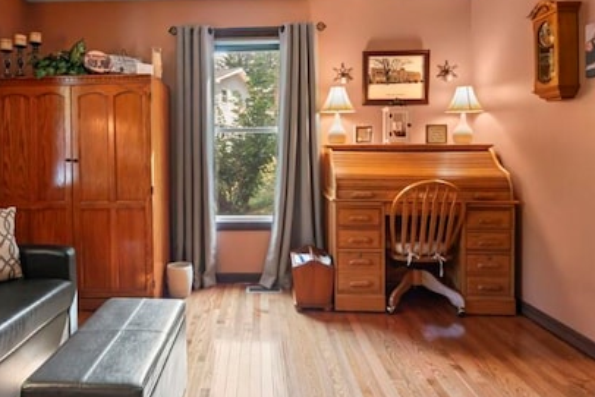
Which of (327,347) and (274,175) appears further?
(274,175)

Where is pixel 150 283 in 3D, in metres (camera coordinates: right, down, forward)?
(-1.10, 0.63, 3.22)

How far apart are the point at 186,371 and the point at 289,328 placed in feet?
2.86

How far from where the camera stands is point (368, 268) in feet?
10.9

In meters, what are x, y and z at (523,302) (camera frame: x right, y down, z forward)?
(1.56, 0.72, 3.40)

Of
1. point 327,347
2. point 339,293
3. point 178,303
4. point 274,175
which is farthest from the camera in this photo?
point 274,175

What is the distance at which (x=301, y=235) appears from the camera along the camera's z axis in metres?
3.83

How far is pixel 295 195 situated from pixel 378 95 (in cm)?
112

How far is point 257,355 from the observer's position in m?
2.60

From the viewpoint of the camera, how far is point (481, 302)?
11.1 ft

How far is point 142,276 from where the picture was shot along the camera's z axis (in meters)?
3.20

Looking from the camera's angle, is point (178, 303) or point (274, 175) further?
point (274, 175)

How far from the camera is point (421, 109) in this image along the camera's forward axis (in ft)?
12.9

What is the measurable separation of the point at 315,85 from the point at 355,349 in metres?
2.10

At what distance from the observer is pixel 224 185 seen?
401 cm

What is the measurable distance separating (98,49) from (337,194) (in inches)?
95.6

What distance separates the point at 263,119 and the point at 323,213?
1.00m

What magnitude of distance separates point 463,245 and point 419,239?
13.9 inches

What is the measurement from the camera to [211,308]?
332cm

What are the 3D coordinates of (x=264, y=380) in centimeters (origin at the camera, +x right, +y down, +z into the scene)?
(-18, 92, 233)

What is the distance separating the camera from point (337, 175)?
3328 mm

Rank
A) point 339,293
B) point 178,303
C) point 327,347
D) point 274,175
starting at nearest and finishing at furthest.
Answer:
point 178,303 → point 327,347 → point 339,293 → point 274,175
